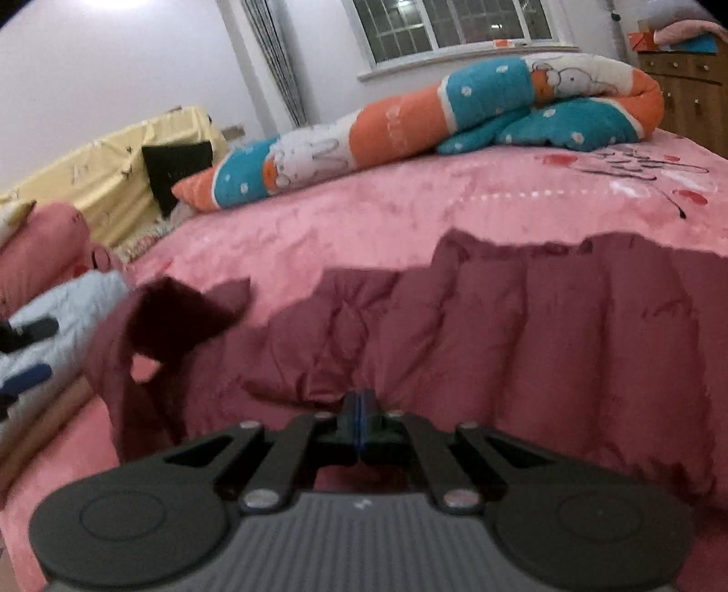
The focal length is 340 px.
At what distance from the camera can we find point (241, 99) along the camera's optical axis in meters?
1.76

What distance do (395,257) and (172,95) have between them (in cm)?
178.2

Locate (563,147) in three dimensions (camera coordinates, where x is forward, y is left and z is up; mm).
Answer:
(502, -375, 323)

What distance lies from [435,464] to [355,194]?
1.829ft

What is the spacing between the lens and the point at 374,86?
1.78m

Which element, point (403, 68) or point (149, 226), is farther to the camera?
point (403, 68)

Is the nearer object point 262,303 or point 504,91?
point 262,303

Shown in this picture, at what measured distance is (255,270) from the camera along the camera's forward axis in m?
0.44

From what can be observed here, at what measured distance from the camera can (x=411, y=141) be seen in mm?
648

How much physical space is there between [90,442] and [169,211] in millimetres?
1153

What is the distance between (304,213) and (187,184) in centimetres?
72.8

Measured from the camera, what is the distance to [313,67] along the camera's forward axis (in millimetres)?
1756

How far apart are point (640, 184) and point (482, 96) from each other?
38.3 cm

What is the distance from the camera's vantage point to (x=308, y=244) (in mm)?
448

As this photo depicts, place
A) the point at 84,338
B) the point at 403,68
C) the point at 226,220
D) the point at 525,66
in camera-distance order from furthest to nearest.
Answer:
the point at 403,68 → the point at 226,220 → the point at 525,66 → the point at 84,338

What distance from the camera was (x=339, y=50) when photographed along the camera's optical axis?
165.9cm

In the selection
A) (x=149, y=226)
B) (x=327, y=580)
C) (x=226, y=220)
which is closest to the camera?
(x=327, y=580)

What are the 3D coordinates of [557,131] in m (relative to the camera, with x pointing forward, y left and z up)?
(0.487, -0.359, 0.347)

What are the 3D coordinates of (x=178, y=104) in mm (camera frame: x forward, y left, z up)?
(1329, 987, 1126)

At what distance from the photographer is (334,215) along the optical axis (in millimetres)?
509

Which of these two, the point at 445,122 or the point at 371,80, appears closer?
the point at 445,122

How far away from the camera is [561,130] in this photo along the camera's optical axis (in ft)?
1.58

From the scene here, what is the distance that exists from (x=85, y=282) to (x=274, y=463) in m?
0.52
